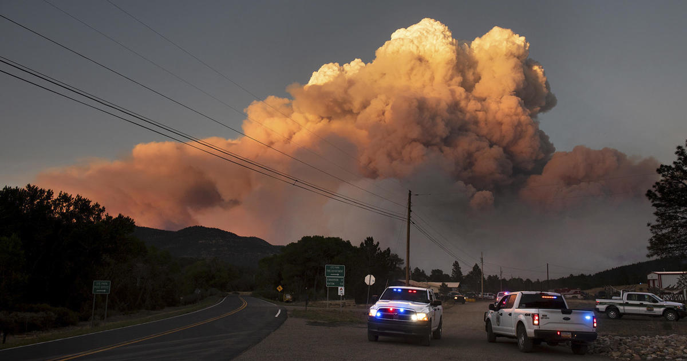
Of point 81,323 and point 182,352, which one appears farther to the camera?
point 81,323

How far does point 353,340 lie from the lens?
17250 mm

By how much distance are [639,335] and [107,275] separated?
58.5 metres

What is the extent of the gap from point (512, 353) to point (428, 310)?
2.91 metres

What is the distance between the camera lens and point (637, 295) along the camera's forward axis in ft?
114

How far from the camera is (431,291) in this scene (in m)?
19.7

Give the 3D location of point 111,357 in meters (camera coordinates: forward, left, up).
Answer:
(12.34, 5.82, -4.43)

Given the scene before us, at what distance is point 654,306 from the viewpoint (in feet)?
111

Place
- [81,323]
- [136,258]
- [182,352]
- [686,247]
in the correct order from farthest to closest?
[136,258] > [81,323] > [686,247] > [182,352]

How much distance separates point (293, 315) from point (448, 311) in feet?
70.2

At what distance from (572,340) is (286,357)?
27.6 feet

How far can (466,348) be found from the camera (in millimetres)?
16188

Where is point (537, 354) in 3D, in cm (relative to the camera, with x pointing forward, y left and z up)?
(1510, -596, -533)

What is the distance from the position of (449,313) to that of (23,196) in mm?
44070

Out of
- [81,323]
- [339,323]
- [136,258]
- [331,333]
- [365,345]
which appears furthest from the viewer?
[136,258]

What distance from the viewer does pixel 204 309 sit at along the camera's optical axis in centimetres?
4797

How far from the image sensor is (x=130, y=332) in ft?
68.1

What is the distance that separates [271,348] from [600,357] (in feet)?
32.5

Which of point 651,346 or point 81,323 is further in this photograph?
point 81,323

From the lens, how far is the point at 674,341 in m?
16.7

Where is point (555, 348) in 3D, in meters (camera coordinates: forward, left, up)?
(17.64, -7.58, -6.00)

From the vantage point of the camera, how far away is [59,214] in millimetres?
52938

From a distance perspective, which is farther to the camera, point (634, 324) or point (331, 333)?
point (634, 324)
